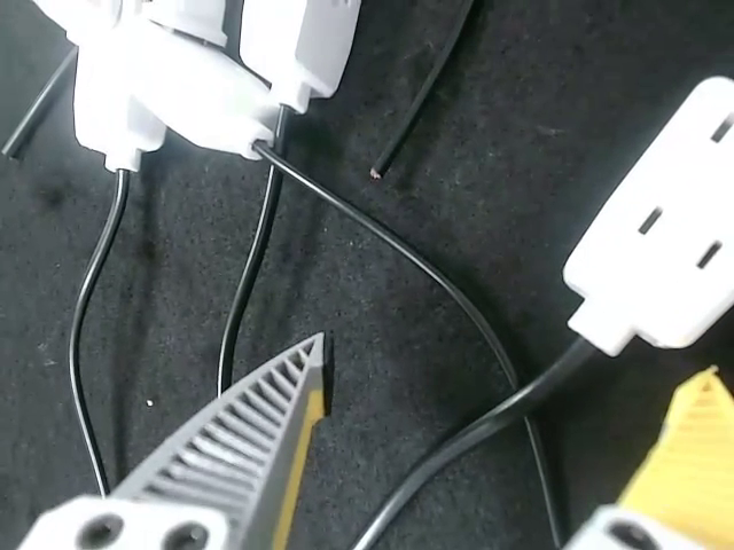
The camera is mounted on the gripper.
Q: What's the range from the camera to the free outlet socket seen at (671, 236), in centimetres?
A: about 10.6 cm
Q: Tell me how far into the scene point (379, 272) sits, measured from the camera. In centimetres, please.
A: about 14.9 cm
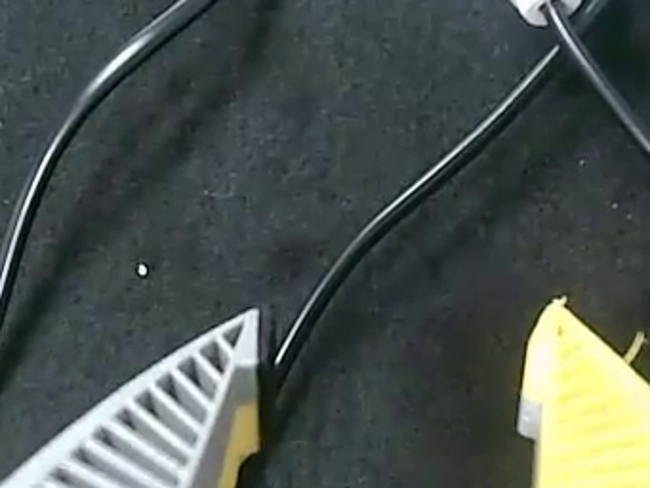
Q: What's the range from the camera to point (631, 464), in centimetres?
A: about 9.5 cm
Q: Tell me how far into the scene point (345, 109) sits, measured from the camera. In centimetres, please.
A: about 16.9 cm
